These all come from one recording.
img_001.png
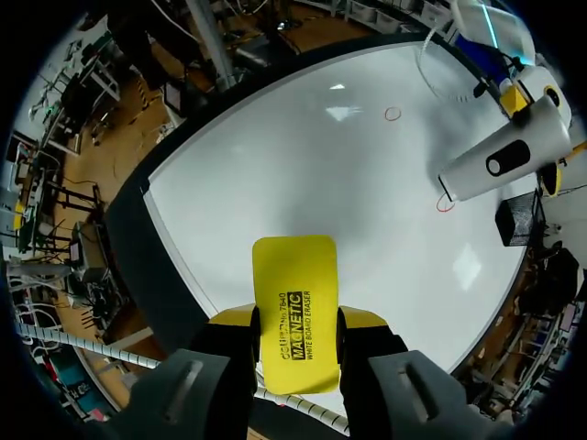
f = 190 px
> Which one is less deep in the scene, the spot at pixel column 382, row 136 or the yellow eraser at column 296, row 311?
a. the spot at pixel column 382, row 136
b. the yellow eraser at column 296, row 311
b. the yellow eraser at column 296, row 311
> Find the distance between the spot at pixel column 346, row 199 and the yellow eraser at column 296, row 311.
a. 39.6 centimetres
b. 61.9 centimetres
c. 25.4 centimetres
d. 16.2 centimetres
d. 16.2 centimetres
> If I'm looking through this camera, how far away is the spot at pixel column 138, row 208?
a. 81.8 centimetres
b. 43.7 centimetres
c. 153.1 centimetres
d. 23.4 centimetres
d. 23.4 centimetres
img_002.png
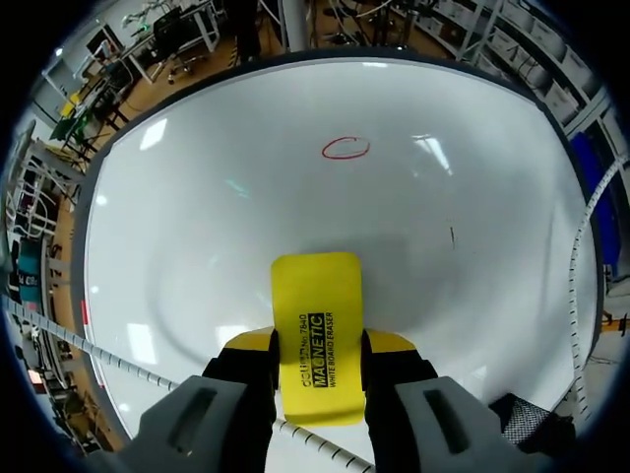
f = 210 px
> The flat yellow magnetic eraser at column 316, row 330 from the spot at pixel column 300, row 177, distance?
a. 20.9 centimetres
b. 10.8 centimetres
b. 10.8 centimetres
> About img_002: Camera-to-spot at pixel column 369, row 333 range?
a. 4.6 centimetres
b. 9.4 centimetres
b. 9.4 centimetres
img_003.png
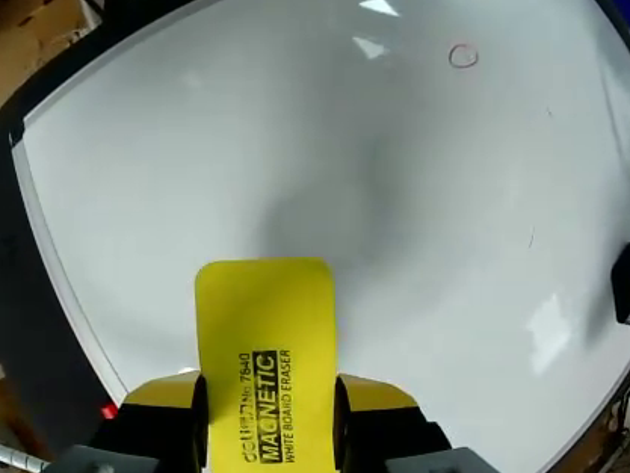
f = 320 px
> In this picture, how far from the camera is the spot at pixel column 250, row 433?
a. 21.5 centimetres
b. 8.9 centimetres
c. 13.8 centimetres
b. 8.9 centimetres
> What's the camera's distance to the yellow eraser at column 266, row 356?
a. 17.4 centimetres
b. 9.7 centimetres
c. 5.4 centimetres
b. 9.7 centimetres
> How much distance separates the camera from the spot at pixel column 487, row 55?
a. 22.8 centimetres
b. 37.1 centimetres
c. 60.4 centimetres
a. 22.8 centimetres
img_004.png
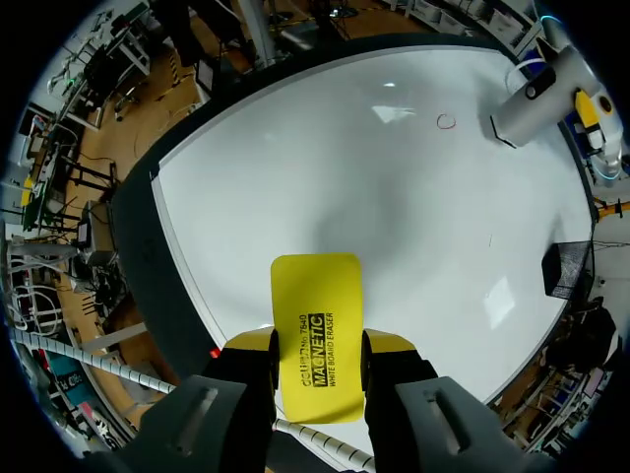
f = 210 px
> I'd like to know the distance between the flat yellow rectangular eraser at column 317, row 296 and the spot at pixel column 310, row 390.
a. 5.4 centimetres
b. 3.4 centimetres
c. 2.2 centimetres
a. 5.4 centimetres
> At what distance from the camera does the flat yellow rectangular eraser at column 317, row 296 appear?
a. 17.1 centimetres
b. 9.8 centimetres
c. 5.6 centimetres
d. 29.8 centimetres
b. 9.8 centimetres
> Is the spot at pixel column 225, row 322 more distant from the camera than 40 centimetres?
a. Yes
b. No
b. No
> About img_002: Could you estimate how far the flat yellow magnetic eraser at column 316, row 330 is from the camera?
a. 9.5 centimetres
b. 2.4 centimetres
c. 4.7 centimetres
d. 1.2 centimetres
a. 9.5 centimetres
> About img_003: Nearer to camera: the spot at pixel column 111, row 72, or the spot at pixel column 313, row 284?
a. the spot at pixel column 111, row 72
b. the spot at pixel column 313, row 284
b. the spot at pixel column 313, row 284
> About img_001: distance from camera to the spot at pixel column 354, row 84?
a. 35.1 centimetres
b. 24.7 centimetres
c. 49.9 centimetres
b. 24.7 centimetres
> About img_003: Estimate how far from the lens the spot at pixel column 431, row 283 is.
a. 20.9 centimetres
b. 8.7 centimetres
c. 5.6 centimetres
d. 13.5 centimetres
a. 20.9 centimetres
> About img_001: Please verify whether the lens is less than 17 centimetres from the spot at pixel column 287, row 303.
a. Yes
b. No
a. Yes
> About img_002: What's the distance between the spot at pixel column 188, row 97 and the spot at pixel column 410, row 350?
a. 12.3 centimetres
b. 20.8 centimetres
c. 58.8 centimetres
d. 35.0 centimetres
d. 35.0 centimetres
